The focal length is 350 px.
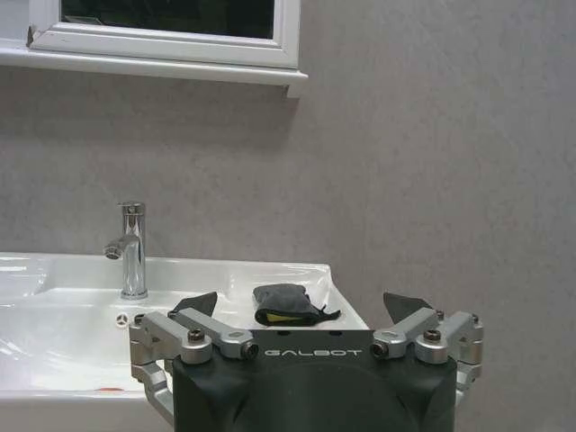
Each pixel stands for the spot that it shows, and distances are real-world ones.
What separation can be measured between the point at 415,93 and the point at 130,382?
799 millimetres

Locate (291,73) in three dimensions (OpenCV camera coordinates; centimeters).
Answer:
(1.4, -26.5, 63.4)

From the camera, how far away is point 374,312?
793 mm

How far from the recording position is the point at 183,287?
730mm

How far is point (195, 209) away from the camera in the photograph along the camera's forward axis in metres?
0.749

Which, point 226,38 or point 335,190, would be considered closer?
point 226,38

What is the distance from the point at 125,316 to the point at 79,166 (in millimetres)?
332

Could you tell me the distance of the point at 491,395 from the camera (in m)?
0.823

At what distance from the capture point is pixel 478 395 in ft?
2.698

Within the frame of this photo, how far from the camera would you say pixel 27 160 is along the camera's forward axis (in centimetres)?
71.8

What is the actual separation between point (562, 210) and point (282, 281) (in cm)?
66.8

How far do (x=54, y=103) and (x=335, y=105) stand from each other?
58.6cm

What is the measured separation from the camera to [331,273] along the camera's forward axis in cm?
78.2

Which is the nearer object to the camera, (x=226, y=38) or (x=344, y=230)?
(x=226, y=38)

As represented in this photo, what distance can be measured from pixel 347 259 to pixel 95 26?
2.186 feet

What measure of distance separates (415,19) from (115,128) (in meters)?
0.683

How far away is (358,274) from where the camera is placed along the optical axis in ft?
2.575

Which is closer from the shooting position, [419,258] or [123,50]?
[123,50]

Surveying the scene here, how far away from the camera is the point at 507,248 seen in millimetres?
799

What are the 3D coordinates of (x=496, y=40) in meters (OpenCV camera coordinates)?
(0.471, -0.393, 0.763)

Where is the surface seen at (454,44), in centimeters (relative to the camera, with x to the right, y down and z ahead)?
(37.7, -38.3, 75.9)
